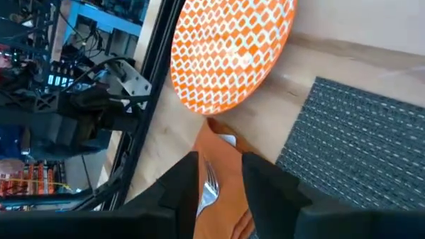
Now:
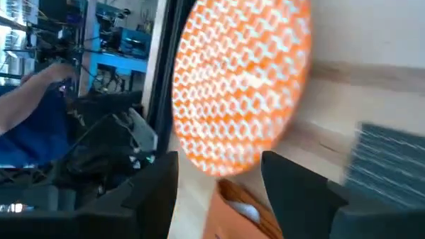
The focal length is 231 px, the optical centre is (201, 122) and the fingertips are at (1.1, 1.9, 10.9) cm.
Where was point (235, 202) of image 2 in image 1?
[220, 133]
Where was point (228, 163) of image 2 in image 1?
[216, 104]
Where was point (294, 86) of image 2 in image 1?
[276, 47]
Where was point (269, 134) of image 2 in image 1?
[252, 82]
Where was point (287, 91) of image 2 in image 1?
[270, 51]
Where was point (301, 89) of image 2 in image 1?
[281, 49]
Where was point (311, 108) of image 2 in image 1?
[284, 65]
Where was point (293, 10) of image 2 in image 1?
out of view
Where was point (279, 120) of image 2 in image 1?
[261, 72]
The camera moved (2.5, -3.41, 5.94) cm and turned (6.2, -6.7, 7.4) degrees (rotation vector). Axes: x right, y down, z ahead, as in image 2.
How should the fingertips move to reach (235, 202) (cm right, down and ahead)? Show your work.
Match in image 1: (220, 133)
Lens distortion: small
Without the rotation = (220, 133) rotated by (-6.2, 6.7, -7.4) degrees = (251, 154)
Shift in y = 154 - 202 = -48 px
Pixels from centre = 154 - 122 = 32 px
Depth = (focal length × move down - pixels from centre × move ahead) / shift = (231 × (-3.41) - 32 × 5.94) / (-48) = (-787.71 - 190.08) / (-48) = -977.79 / (-48) = 20.4 cm
Right of the camera = (x - centre x) × depth / focal length = (235 - 201) × 20.4 / 231 = 3.0 cm
Down from the camera = (y - centre y) × depth / focal length = (202 - 122) × 20.4 / 231 = 7.1 cm
From the fingertips = (right, down, depth) - fingertips = (3.0, 7.1, 20.4) - (1.1, 1.9, 10.9) = (1.9, 5.2, 9.5) cm
Between the fingers? no
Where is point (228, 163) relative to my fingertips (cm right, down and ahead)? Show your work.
Match in image 1: (216, 104)
Lens distortion: small
Without the rotation = (216, 104) rotated by (-6.2, 6.7, -7.4) degrees = (242, 125)
Shift in y = 125 - 163 = -38 px
Pixels from centre = 125 - 122 = 3 px
Depth = (focal length × move down - pixels from centre × move ahead) / shift = (231 × (-3.41) - 3 × 5.94) / (-38) = (-787.71 - 17.82) / (-38) = -805.53 / (-38) = 21.2 cm
Right of the camera = (x - centre x) × depth / focal length = (228 - 201) × 21.2 / 231 = 2.5 cm
Down from the camera = (y - centre y) × depth / focal length = (163 - 122) × 21.2 / 231 = 3.8 cm
From the fingertips = (right, down, depth) - fingertips = (2.5, 3.8, 21.2) - (1.1, 1.9, 10.9) = (1.4, 1.9, 10.3) cm
Between the fingers? no
